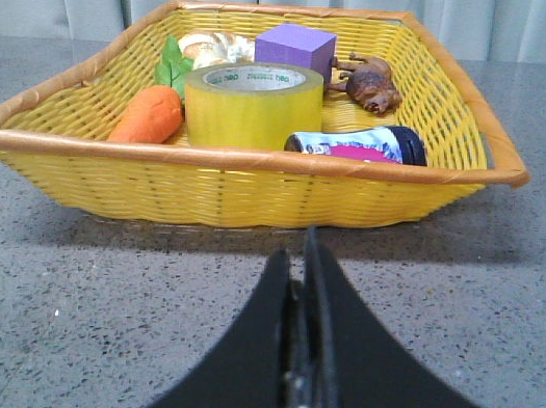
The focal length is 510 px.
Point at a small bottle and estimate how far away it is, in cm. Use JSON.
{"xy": [358, 145], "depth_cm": 29.8}
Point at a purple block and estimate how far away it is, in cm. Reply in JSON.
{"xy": [294, 49], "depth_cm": 46.4}
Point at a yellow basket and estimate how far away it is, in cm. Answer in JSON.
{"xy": [244, 191], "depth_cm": 26.5}
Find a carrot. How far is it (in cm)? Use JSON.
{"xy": [148, 115], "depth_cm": 37.6}
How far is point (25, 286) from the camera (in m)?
0.255
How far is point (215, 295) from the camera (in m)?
0.253
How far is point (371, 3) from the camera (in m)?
0.720
